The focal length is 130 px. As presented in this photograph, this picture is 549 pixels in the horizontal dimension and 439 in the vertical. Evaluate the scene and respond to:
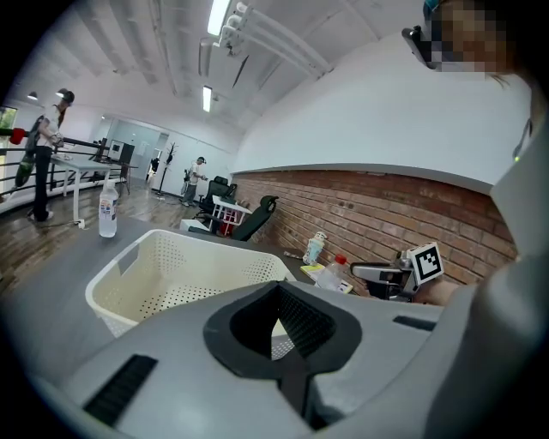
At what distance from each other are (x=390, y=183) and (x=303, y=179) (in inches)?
30.04

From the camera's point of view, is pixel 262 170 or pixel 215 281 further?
pixel 262 170

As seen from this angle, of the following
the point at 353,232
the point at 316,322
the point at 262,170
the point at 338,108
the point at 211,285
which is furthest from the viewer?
the point at 262,170

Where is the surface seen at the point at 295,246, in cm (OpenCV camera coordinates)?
(16.9, 24.6, 108.1)

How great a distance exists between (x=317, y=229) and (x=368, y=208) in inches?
15.07

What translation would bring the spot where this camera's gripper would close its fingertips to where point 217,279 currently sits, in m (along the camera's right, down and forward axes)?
(-0.180, 0.131, 0.233)

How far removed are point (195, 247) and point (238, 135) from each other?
5.108 meters

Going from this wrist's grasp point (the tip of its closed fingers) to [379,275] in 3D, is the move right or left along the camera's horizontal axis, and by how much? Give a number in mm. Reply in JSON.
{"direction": "right", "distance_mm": 203}

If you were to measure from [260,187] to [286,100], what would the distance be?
1.628 metres

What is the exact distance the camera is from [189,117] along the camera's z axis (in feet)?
10.744

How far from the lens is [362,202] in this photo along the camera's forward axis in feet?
2.290

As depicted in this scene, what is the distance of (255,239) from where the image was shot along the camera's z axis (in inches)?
67.84

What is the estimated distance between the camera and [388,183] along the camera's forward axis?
58.2cm

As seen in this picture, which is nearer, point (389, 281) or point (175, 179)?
point (389, 281)

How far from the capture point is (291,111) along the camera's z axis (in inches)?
60.51

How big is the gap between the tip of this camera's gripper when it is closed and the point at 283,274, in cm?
25.1

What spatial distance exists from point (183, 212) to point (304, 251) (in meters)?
3.232

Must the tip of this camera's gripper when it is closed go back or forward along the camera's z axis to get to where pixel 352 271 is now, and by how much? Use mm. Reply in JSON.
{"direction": "forward", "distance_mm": 140}

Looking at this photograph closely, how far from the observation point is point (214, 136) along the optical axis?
12.736ft

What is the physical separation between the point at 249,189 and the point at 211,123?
3.449 meters

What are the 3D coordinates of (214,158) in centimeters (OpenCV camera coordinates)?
(-217.1, -210.2, 409.5)

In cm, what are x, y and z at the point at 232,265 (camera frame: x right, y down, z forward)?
(-12.6, 13.9, 35.3)

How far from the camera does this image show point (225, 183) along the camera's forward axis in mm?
3106

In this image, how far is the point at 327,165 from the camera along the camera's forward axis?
0.849 meters

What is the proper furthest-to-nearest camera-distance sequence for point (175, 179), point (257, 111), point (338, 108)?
point (175, 179)
point (257, 111)
point (338, 108)

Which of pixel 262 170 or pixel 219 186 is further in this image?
pixel 219 186

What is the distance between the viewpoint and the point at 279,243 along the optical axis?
127.7cm
